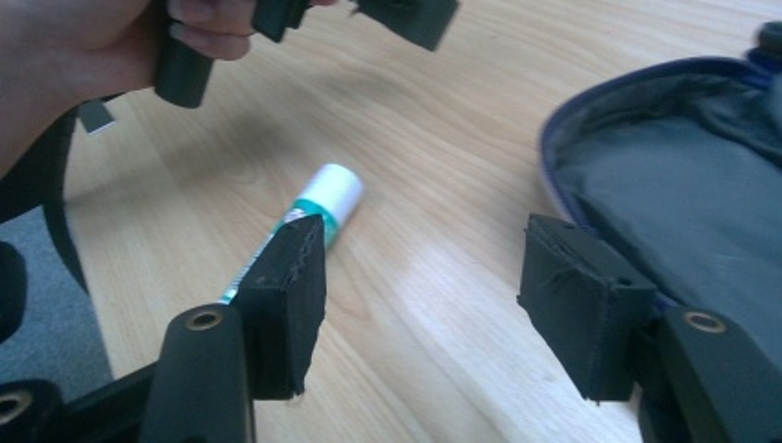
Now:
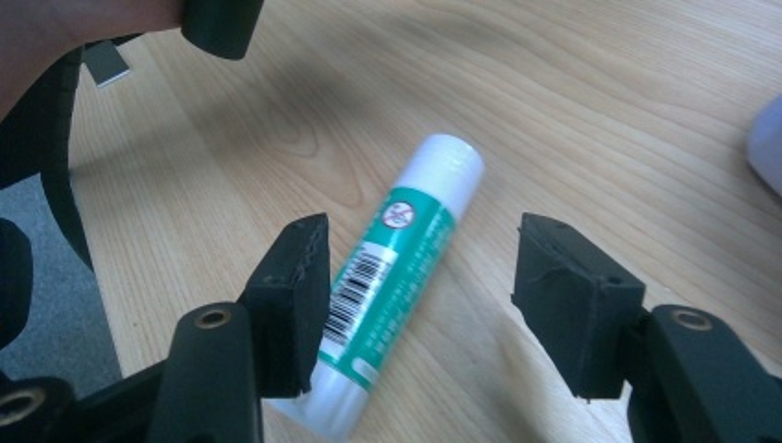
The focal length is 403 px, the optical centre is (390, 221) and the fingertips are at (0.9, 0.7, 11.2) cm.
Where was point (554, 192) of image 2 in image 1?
[416, 202]
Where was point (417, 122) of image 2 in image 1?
[330, 157]
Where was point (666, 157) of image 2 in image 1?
[494, 176]
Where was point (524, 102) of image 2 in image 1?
[407, 140]
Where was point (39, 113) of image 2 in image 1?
[45, 152]
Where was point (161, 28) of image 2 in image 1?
[139, 88]
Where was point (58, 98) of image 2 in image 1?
[59, 141]
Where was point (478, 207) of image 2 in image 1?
[361, 214]
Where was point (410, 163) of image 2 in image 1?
[309, 183]
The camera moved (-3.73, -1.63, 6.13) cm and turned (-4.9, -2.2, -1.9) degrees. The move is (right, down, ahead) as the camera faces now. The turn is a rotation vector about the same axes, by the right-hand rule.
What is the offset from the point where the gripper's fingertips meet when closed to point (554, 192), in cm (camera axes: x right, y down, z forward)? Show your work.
Same point in image 1: (416, 202)
Lens distortion: small
With the camera's turn undone = (416, 202) rotated by (4.9, 2.2, 1.9) degrees = (433, 168)
Disparity in x = 433 - 554 = -121 px
Pixels from centre = 433 - 390 = 43 px
Depth = (focal length × move right - pixels from centre × move ahead) / disparity = (403 × (-3.73) - 43 × 6.13) / (-121) = (-1503.19 - 263.59) / (-121) = -1766.78 / (-121) = 14.6 cm
Right of the camera = (x - centre x) × depth / focal length = (554 - 390) × 14.6 / 403 = 5.9 cm
Down from the camera = (y - centre y) × depth / focal length = (192 - 221) × 14.6 / 403 = -1.1 cm
Offset = (right, down, depth) - fingertips = (5.9, -1.1, 14.6) - (0.9, 0.7, 11.2) = (5.0, -1.8, 3.4) cm
Between the fingers? no
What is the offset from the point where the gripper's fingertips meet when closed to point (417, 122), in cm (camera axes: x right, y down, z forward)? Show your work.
Same point in image 1: (330, 157)
Lens distortion: small
With the camera's turn undone = (330, 157) rotated by (4.9, 2.2, 1.9) degrees = (348, 120)
Disparity in x = 348 - 417 = -69 px
Pixels from centre = 348 - 390 = -42 px
Depth = (focal length × move right - pixels from centre × move ahead) / disparity = (403 × (-3.73) - (-42) × 6.13) / (-69) = (-1503.19 - (-257.46)) / (-69) = -1245.73 / (-69) = 18.1 cm
Right of the camera = (x - centre x) × depth / focal length = (417 - 390) × 18.1 / 403 = 1.2 cm
Down from the camera = (y - centre y) × depth / focal length = (122 - 221) × 18.1 / 403 = -4.4 cm
Offset = (right, down, depth) - fingertips = (1.2, -4.4, 18.1) - (0.9, 0.7, 11.2) = (0.3, -5.1, 6.9) cm
Between the fingers? no
